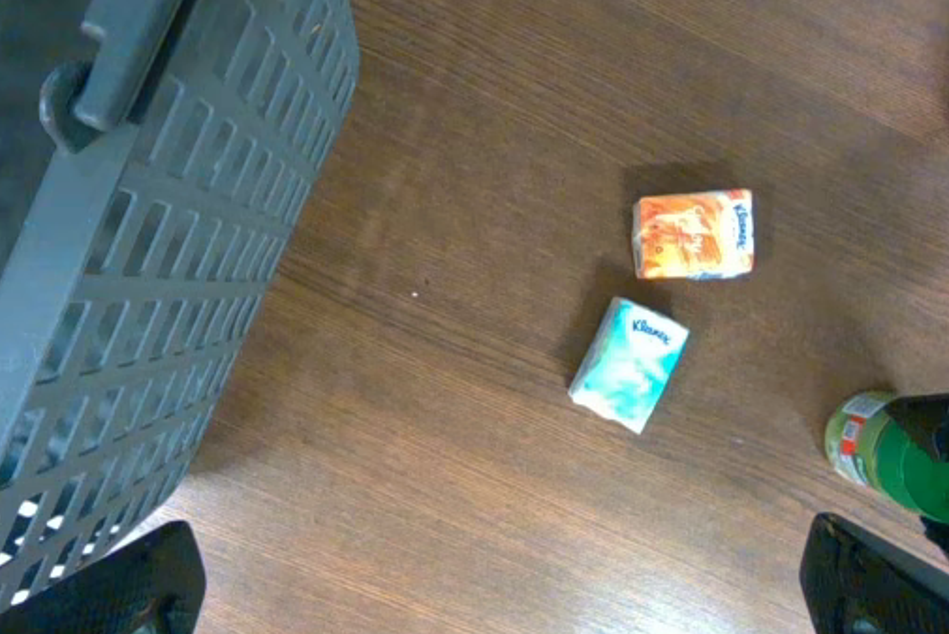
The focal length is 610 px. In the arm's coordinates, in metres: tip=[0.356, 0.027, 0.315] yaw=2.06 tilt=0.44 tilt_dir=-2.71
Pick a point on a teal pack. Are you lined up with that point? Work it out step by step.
Teal pack: pixel (628, 365)
Going straight down, the gripper lands at: (491, 379)
Offset right in the image ≈ 0.088 m
Offset up in the image ≈ 0.013 m
Image right, in the arm's axes = (cos(yaw), sin(yaw)) = (cos(2.06), sin(2.06)) = (-0.470, 0.883)
Image up, in the arm's axes = (-sin(yaw), cos(yaw)) = (-0.883, -0.470)
Move = offset right * image right + offset up * image up = 0.088 * (-0.470, 0.883) + 0.013 * (-0.883, -0.470) = (-0.053, 0.072) m
Target = tip + move = (0.356, 0.027) + (-0.053, 0.072) = (0.303, 0.099) m
Length of the move = sqrt((-0.053)^2 + 0.072^2) = 0.089 m
Lined up (within 0.02 m)? 0.089 >= 0.02, so no
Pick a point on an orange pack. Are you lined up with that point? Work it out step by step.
Orange pack: pixel (696, 228)
Going straight down, the gripper lands at: (491, 379)
Offset right in the image ≈ 0.131 m
Offset up in the image ≈ 0.102 m
Image right, in the arm's axes = (cos(yaw), sin(yaw)) = (cos(2.06), sin(2.06)) = (-0.470, 0.883)
Image up, in the arm's axes = (-sin(yaw), cos(yaw)) = (-0.883, -0.470)
Move = offset right * image right + offset up * image up = 0.131 * (-0.470, 0.883) + 0.102 * (-0.883, -0.470) = (-0.152, 0.068) m
Target = tip + move = (0.356, 0.027) + (-0.152, 0.068) = (0.204, 0.095) m
Length of the move = sqrt((-0.152)^2 + 0.068^2) = 0.167 m
Lined up (within 0.02 m)? 0.167 >= 0.02, so no
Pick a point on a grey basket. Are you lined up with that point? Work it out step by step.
Grey basket: pixel (64, 382)
Going straight down, the gripper lands at: (491, 379)
Offset right in the image ≈ -0.141 m
Offset up in the image ≈ 0.015 m
Image right, in the arm's axes = (cos(yaw), sin(yaw)) = (cos(2.06), sin(2.06)) = (-0.470, 0.883)
Image up, in the arm's axes = (-sin(yaw), cos(yaw)) = (-0.883, -0.470)
Move = offset right * image right + offset up * image up = -0.141 * (-0.470, 0.883) + 0.015 * (-0.883, -0.470) = (0.053, -0.132) m
Target = tip + move = (0.356, 0.027) + (0.053, -0.132) = (0.409, -0.105) m
Length of the move = sqrt(0.053^2 + (-0.132)^2) = 0.142 m
Lined up (within 0.02 m)? 0.142 >= 0.02, so no
